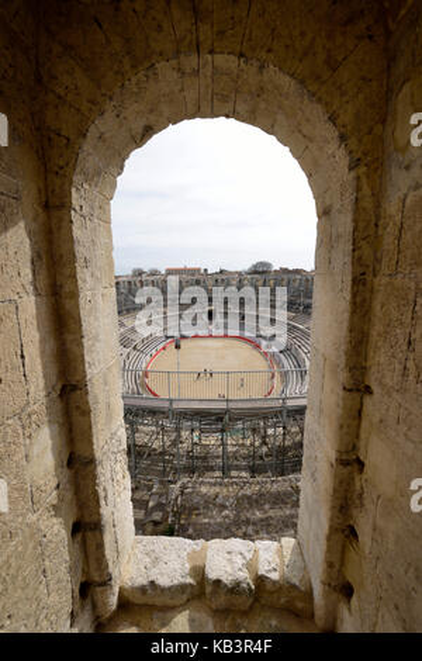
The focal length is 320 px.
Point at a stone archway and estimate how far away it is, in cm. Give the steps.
Position in the image: (331, 283)
Endpoints: (192, 59), (327, 625)
Apparent size = √((327 − 192)² + (625 − 59)²) = 582 px
Physical size ≈ 275.2 cm
Distance from the camera = focal length × physical size ÷ apparent size = 320 × 275.2 ÷ 582 = 151.3 cm
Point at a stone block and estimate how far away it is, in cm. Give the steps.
Position in the image: (163, 571)
Endpoints: (121, 587), (204, 556)
Apparent size = √((204 − 121)² + (587 − 556)²) = 89 px
Physical size ≈ 51.9 cm
Distance from the camera = focal length × physical size ÷ apparent size = 320 × 51.9 ÷ 89 = 186.6 cm
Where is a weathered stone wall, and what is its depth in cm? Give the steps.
Position in the image: (213, 588)
Endpoints: (123, 588), (308, 585)
Apparent size = √((308 − 123)² + (588 − 585)²) = 185 px
Physical size ≈ 105.9 cm
Distance from the camera = focal length × physical size ÷ apparent size = 320 × 105.9 ÷ 185 = 183.2 cm
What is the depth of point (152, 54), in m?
1.279
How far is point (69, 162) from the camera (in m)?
1.326
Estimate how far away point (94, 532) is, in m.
1.620
